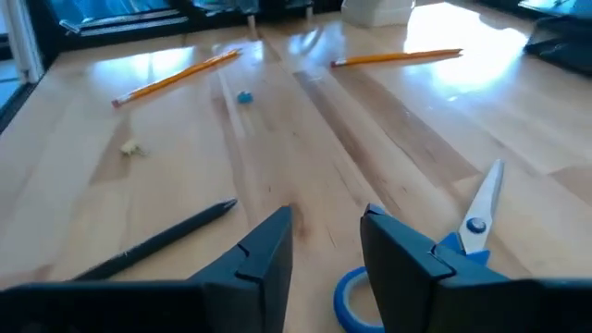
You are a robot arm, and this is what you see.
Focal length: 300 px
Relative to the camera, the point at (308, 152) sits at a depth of 26.2 centimeters.
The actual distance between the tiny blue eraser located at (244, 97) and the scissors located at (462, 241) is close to 24.9 centimeters.
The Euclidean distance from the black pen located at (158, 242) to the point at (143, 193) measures 5.8 centimeters.
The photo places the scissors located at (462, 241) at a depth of 18.1 centimeters.
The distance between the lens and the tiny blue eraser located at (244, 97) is 32.7 centimeters.
